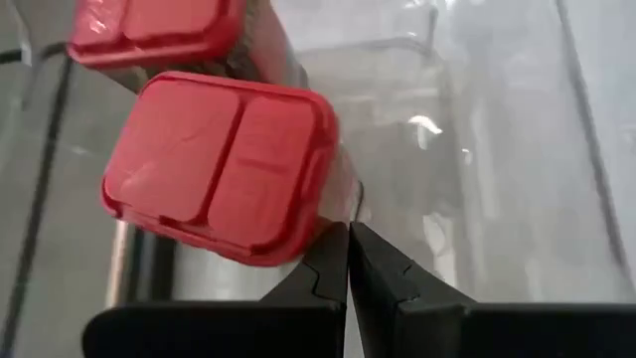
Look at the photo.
Find the distance between the upright red-capped jar at (221,164) and the camera. Use cm.
8.8
distance camera pixel (528,16)
Use cm.
16.6
Who's closer to the camera, pixel (127,235) or pixel (327,111)?
pixel (327,111)
Distance of pixel (211,89) relative to the upright red-capped jar at (221,164)? Use cm.
2.3
